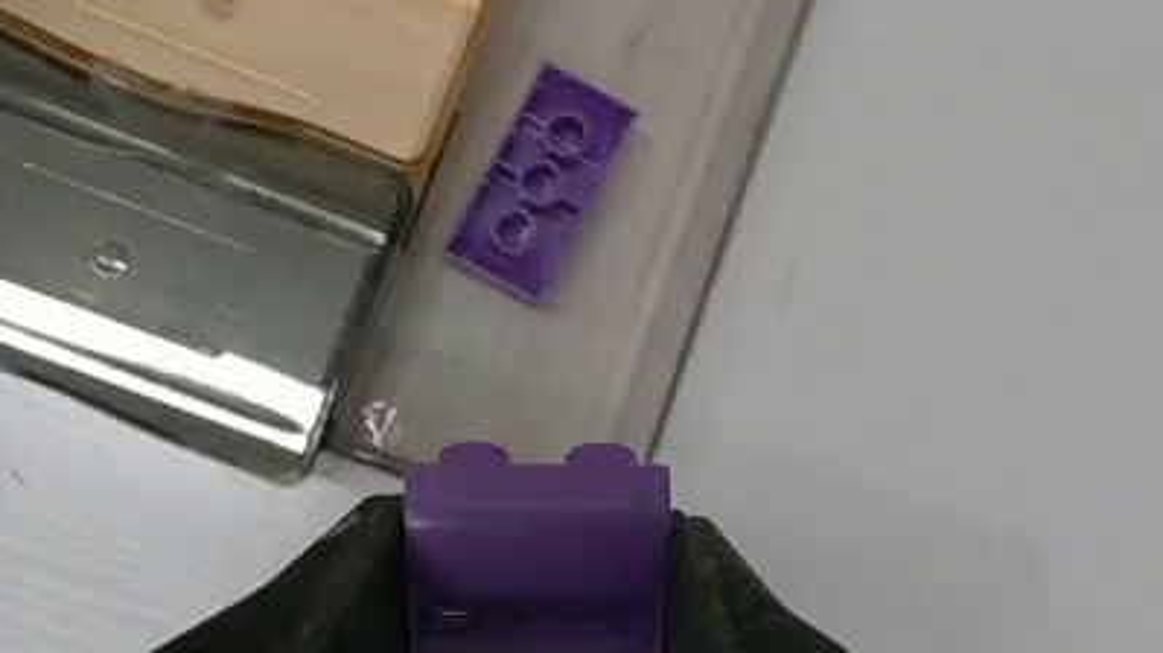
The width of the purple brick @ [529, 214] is 0.031 m.
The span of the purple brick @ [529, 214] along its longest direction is 0.062 m.
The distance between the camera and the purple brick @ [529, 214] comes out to 0.327 m.
